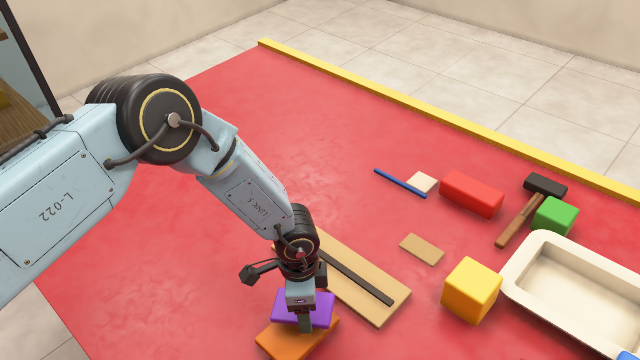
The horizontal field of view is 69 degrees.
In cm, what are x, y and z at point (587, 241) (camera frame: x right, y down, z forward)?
(58.0, 13.3, 100.9)

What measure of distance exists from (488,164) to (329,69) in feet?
2.107

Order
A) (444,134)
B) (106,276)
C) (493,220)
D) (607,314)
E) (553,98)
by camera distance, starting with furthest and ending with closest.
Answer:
(553,98), (444,134), (493,220), (106,276), (607,314)

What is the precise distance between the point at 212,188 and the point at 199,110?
11.6cm

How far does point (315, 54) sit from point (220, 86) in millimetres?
2043

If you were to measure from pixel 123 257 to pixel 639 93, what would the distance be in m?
3.157

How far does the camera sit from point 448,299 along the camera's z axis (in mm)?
880

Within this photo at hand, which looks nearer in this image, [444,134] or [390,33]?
[444,134]

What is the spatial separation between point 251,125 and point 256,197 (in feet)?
2.649

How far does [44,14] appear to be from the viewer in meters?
2.878

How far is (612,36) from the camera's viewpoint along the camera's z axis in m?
3.086

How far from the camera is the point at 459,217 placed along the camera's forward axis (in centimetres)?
107.8

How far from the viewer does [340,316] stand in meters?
0.901

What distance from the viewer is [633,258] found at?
0.971 metres

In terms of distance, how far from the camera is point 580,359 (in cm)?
81.7

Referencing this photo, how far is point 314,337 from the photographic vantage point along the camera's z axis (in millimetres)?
851

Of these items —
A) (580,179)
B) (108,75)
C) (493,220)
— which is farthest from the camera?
(108,75)

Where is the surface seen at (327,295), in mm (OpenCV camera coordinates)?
(14, 215, 867)

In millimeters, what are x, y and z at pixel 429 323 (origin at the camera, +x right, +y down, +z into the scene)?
(207, 272, 881)

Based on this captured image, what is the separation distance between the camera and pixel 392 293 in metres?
0.916

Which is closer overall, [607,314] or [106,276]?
[607,314]

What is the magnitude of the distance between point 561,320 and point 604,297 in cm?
15.2

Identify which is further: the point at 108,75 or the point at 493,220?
the point at 108,75
